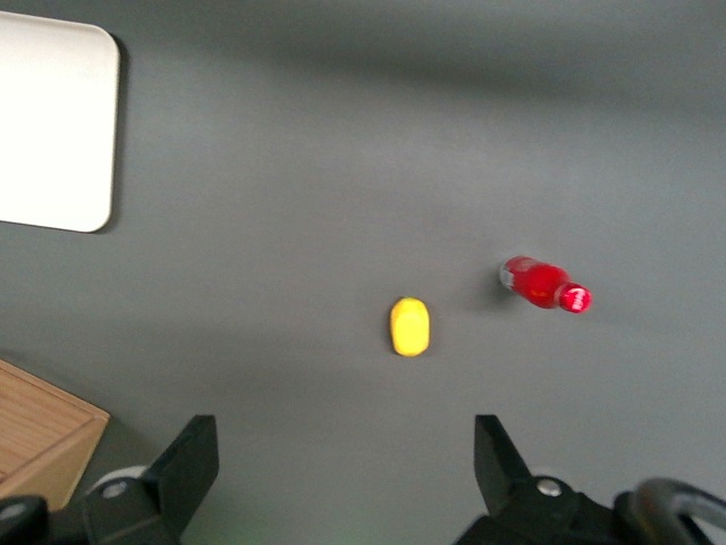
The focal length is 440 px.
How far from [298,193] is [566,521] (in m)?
0.545

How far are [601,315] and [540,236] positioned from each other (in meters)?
0.144

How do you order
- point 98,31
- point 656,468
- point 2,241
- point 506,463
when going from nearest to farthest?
point 506,463
point 98,31
point 2,241
point 656,468

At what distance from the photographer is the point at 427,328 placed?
58.5cm

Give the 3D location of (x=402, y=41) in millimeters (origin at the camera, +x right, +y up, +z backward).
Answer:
(44, 300, -563)

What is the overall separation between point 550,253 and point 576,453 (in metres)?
0.300

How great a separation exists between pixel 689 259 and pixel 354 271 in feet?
1.521

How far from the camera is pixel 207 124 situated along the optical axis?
577mm

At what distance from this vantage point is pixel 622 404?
628 mm

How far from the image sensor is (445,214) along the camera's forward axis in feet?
1.944

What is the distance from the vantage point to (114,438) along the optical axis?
0.637 metres

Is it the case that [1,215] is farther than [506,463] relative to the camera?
Yes

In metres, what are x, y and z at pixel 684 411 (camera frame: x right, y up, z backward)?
(0.460, -0.202, -0.629)

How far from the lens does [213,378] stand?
62.5 cm

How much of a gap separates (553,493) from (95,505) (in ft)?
0.318

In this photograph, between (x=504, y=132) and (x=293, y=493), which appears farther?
(x=293, y=493)

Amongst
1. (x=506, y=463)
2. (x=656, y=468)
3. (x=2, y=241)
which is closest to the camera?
(x=506, y=463)

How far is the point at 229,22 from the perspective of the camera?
560 millimetres

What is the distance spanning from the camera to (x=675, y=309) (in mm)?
609

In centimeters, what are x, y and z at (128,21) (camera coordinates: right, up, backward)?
(-31.0, 32.6, -56.0)

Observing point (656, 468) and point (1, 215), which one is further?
point (656, 468)

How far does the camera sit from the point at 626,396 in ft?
2.055

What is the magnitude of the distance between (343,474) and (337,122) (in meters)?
0.501
